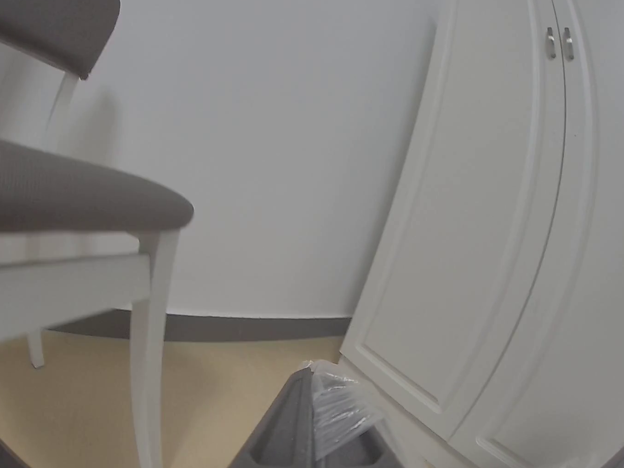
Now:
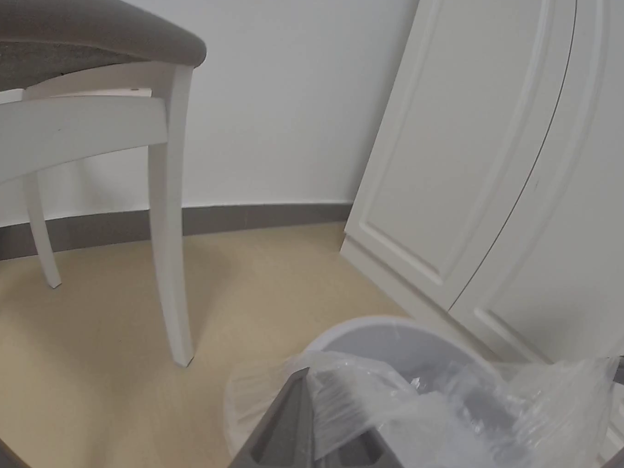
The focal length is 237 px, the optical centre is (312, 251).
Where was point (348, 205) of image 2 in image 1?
[346, 320]
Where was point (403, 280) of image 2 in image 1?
[399, 407]
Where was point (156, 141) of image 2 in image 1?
[138, 298]
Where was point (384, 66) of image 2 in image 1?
[383, 185]
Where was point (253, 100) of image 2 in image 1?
[256, 218]
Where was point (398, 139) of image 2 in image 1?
[395, 263]
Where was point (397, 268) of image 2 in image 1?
[393, 395]
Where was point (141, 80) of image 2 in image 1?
[129, 227]
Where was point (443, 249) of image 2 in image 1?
[441, 377]
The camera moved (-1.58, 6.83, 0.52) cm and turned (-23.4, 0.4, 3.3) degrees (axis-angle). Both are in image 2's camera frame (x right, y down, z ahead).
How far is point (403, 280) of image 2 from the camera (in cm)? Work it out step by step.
Same point in image 1: (399, 407)
Lens distortion: too large to triangulate
Depth by eye ≈ 62.7 cm
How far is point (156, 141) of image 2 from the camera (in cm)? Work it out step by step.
Same point in image 1: (138, 298)
Lens distortion: too large to triangulate
Depth by eye ≈ 16.2 cm
